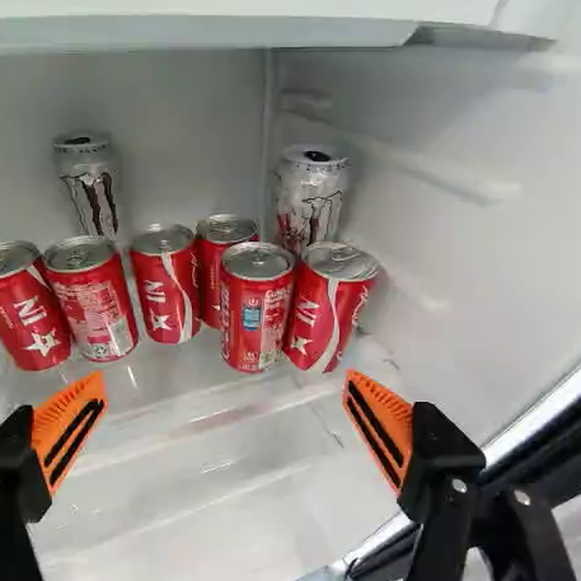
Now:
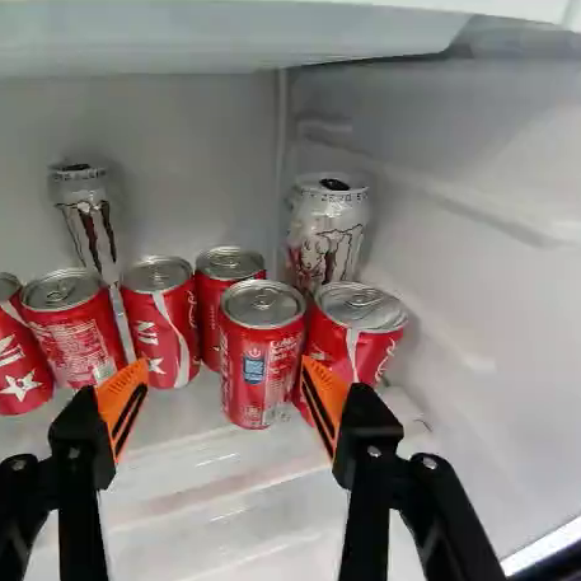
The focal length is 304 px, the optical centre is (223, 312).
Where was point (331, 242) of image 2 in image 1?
[314, 208]
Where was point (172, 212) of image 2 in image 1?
[166, 185]
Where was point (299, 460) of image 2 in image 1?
[289, 398]
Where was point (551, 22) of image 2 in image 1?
[485, 25]
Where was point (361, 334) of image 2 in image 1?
[340, 283]
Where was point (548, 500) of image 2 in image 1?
[488, 411]
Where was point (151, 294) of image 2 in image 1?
[160, 256]
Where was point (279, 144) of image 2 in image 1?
[265, 118]
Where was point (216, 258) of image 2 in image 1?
[214, 225]
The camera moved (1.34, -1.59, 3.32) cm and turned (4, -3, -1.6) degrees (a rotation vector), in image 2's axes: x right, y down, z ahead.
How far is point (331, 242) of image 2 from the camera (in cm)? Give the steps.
In image 1: (314, 208)
Lens distortion: small
Corrected for the turn = (314, 208) rotated by (-4, 3, 1.6) degrees = (332, 232)
Shift in y = 232 - 242 = -10 px
Pixels from centre = 232 - 312 = -80 px
Depth = (focal length * move down - pixels from centre * move ahead) / shift = (304 * (-1.59) - (-80) * 3.32) / (-10) = (-483.36 - (-265.6)) / (-10) = -217.76 / (-10) = 21.8 cm
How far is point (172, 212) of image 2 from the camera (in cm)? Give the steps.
In image 1: (166, 185)
Lens distortion: small
Corrected for the turn = (166, 185) rotated by (-4, 3, 1.6) degrees = (187, 209)
Shift in x = 187 - 172 = 15 px
Pixels from centre = 187 - 223 = -36 px
Depth = (focal length * move right - pixels from centre * move ahead) / shift = (304 * 1.34 - (-36) * 3.32) / 15 = (407.36 - (-119.52)) / 15 = 526.88 / 15 = 35.1 cm
